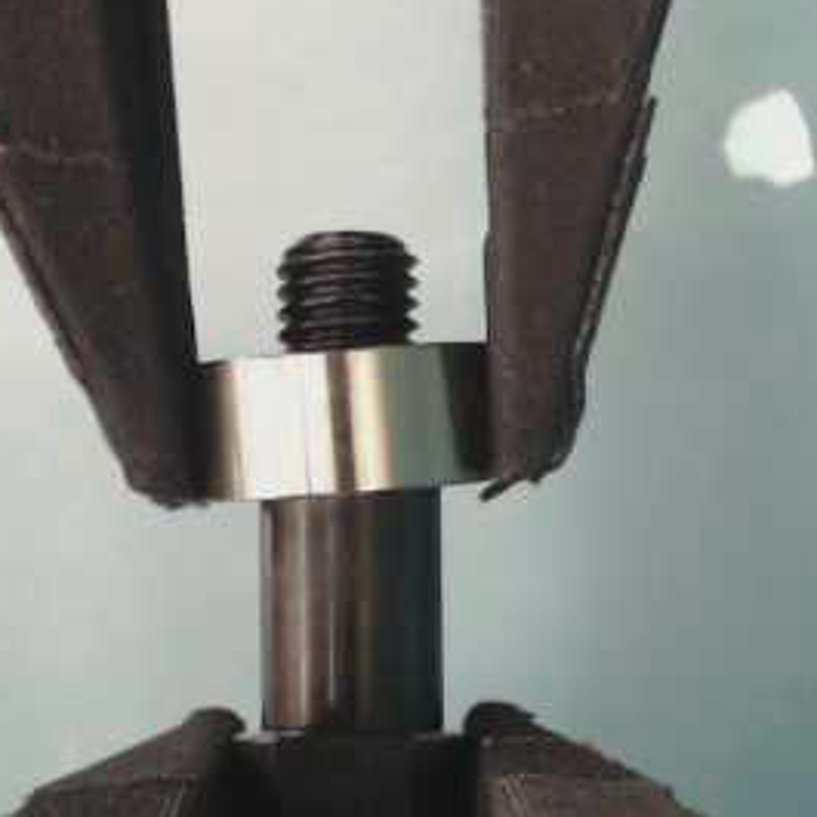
length of the washer:
2 centimetres.
the washer width across:
1 centimetre.
depth of the shaft:
16 centimetres.
